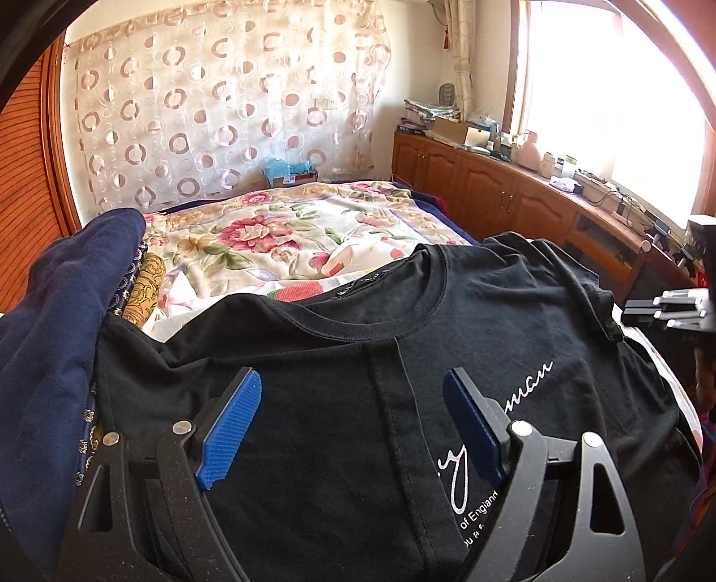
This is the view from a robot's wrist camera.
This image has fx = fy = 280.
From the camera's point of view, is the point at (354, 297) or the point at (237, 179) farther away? the point at (237, 179)
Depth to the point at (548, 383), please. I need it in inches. 7.0 inches
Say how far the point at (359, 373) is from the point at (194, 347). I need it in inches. 4.6 inches
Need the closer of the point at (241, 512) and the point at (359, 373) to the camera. the point at (241, 512)
